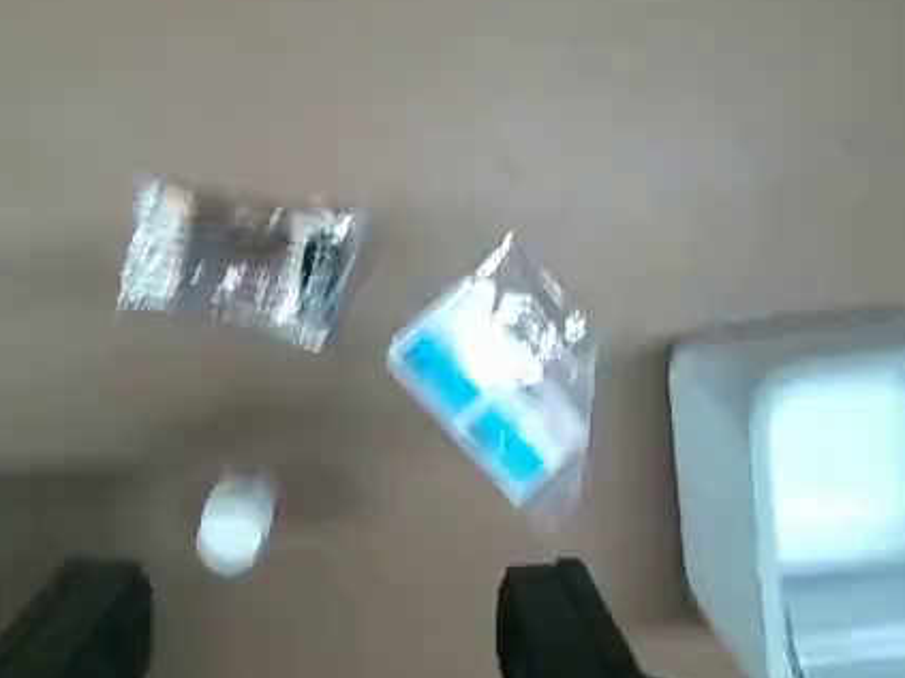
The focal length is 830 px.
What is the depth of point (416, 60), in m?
0.413
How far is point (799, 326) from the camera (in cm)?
42.4
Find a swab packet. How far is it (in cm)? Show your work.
Position in the image: (240, 262)
Opposite edges: (126, 241), (345, 282)
Size in the image = √((345 − 126)² + (282 − 241)²) = 223 px
Actual size ≈ 11.5 cm
Distance = focal length × actual size / size in the image = 830 × 11.5 / 223 = 42.8 cm
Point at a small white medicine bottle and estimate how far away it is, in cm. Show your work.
Position in the image: (236, 518)
Opposite edges: (202, 511), (270, 530)
Size in the image = √((270 − 202)² + (530 − 511)²) = 71 px
Actual size ≈ 3.2 cm
Distance = focal length × actual size / size in the image = 830 × 3.2 / 71 = 37.4 cm
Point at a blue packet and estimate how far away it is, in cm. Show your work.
Position in the image: (497, 373)
Opposite edges: (443, 294), (585, 448)
Size in the image = √((585 − 443)² + (448 − 294)²) = 209 px
Actual size ≈ 11.1 cm
Distance = focal length × actual size / size in the image = 830 × 11.1 / 209 = 44.1 cm
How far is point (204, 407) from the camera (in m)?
0.438
